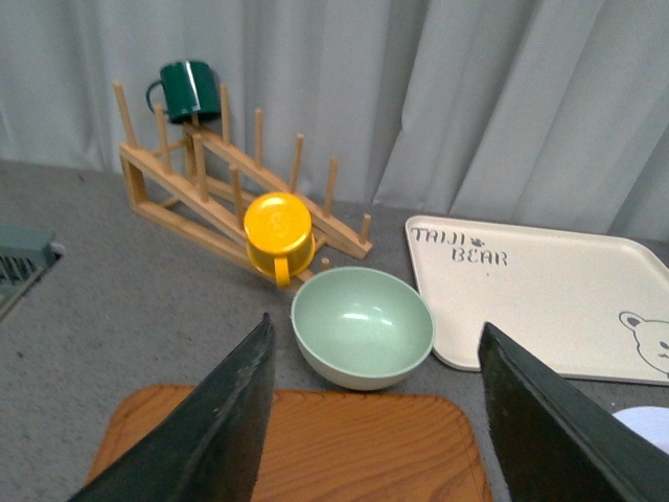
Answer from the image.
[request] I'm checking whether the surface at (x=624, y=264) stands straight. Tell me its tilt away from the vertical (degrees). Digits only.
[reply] 89
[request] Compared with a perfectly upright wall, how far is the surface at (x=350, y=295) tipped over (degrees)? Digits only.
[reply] 30
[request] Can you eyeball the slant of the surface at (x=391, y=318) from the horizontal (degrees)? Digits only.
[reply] 54
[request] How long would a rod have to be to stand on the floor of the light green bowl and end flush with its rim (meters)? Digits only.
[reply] 0.05
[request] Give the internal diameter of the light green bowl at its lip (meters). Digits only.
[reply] 0.13
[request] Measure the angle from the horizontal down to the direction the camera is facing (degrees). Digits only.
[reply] 36
